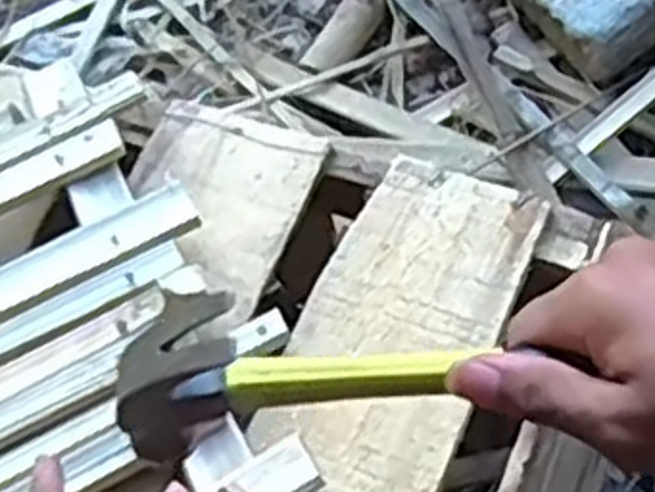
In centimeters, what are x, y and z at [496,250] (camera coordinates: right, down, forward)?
(8.0, 0.2, 52.3)

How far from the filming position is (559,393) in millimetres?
369

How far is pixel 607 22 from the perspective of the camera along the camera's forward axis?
2.812 feet

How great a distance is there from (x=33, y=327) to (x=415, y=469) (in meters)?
0.186

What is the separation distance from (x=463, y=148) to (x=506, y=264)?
40.5 centimetres

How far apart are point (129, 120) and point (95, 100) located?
0.030 metres

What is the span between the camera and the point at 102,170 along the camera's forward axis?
1.871ft

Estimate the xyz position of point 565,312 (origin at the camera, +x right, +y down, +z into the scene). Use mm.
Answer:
(82, 23, 378)

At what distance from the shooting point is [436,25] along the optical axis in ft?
3.155

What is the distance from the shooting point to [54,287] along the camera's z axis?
54.7 centimetres

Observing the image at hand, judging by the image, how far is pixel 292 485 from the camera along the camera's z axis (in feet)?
1.600

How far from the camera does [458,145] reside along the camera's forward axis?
36.10 inches

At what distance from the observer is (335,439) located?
51.1 centimetres

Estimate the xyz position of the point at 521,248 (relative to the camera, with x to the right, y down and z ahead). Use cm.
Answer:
(9.1, 0.2, 51.9)

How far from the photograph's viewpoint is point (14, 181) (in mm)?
572
